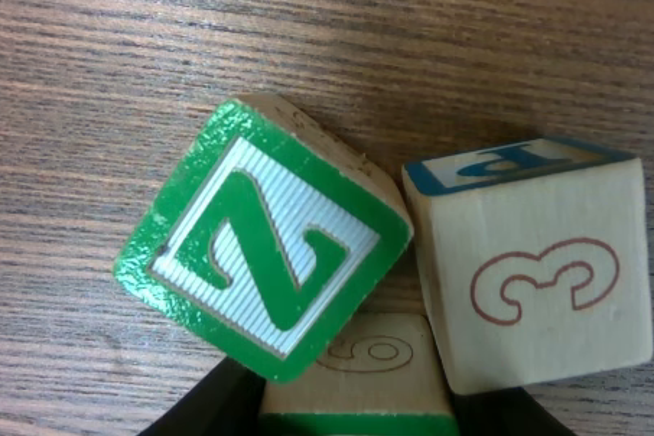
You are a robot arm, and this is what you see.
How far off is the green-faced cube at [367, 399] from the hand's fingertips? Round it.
1 inch
